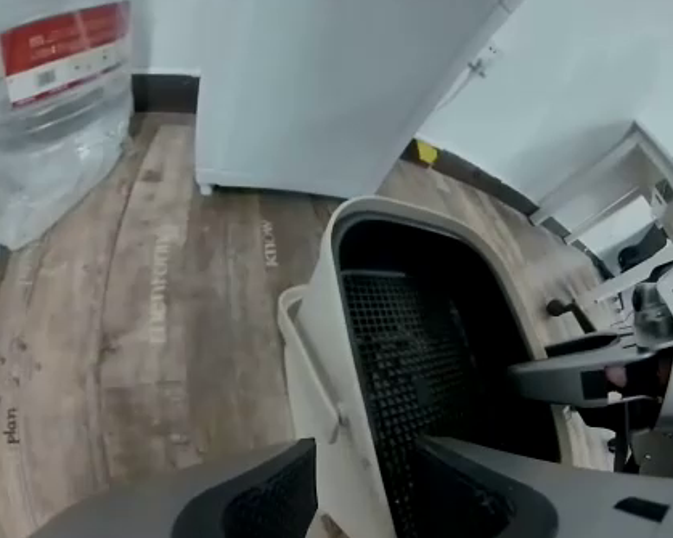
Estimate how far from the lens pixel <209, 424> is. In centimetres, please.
around 20.7 centimetres
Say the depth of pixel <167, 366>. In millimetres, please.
around 223 millimetres
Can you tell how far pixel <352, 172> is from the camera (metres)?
around 0.397 metres
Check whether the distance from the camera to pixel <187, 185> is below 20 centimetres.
no
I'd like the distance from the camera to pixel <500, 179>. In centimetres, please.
around 84.4 centimetres
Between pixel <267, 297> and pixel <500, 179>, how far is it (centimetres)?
around 99.5 centimetres
